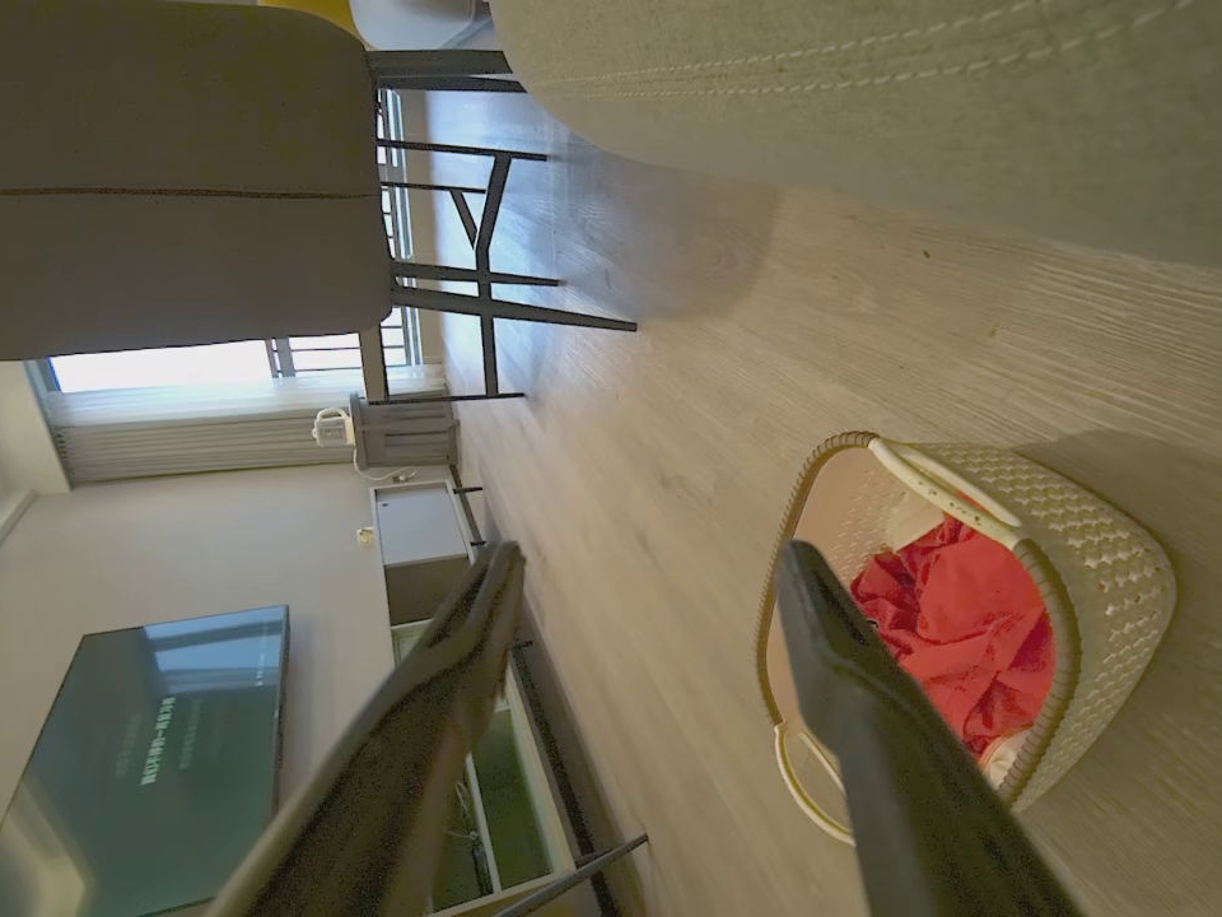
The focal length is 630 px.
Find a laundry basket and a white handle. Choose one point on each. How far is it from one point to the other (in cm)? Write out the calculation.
Laundry basket: pixel (1095, 562), depth ≈ 33.5 cm
White handle: pixel (987, 517), depth ≈ 34.1 cm
Difference in the image plane ≈ 6.2 cm
Depth difference = 34.1 − 33.5 = 0.6 cm
Straight-line distance = √(difference in the image plane² + depth difference²) = √(6.2² + 0.6²) = 6.2 cm
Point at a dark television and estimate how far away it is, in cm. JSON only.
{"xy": [144, 800], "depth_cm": 179.1}
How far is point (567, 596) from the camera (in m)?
1.854
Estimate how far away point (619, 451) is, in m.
1.320
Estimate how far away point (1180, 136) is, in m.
0.130
